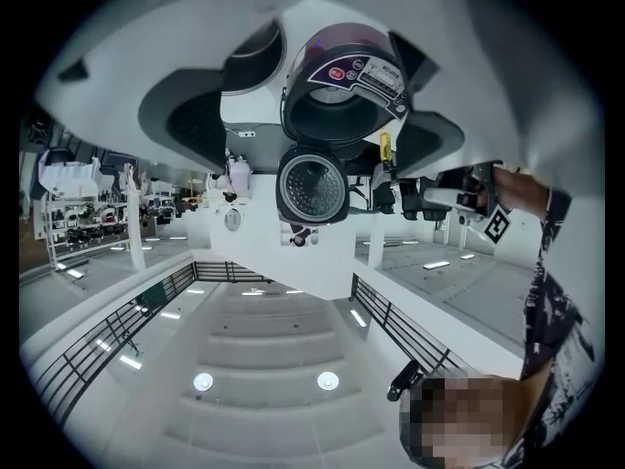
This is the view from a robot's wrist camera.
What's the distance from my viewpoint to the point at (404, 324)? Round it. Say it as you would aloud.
seven feet
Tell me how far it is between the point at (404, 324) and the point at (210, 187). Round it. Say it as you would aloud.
seventeen feet
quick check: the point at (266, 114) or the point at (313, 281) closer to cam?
the point at (266, 114)
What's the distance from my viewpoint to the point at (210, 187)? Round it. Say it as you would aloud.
nine feet
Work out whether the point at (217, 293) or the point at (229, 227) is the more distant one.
the point at (217, 293)
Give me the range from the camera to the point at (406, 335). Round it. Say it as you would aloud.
seven feet
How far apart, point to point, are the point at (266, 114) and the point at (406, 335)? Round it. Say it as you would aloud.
twelve feet
